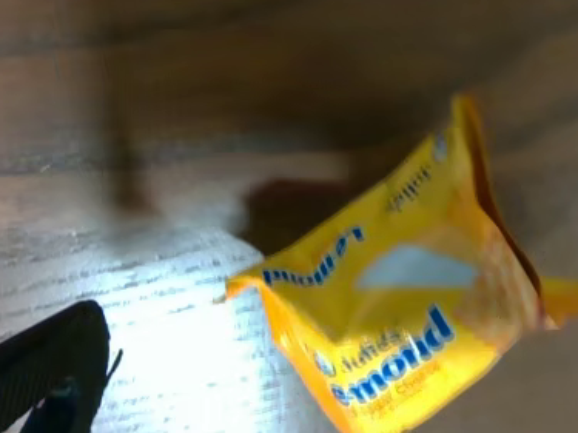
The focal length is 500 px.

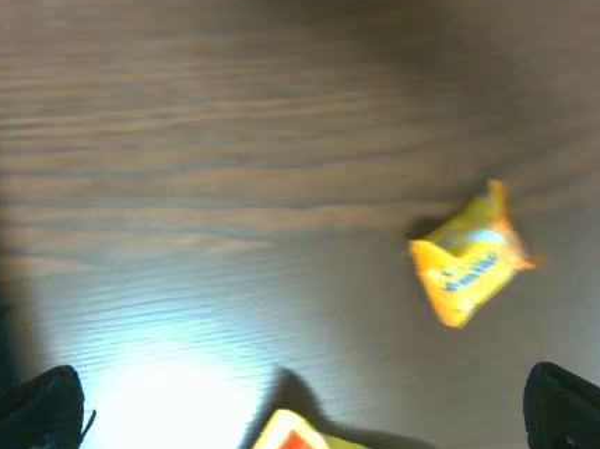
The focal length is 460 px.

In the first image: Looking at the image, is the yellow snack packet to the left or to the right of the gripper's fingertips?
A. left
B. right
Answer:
B
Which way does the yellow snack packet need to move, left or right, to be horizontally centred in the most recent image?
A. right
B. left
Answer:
B
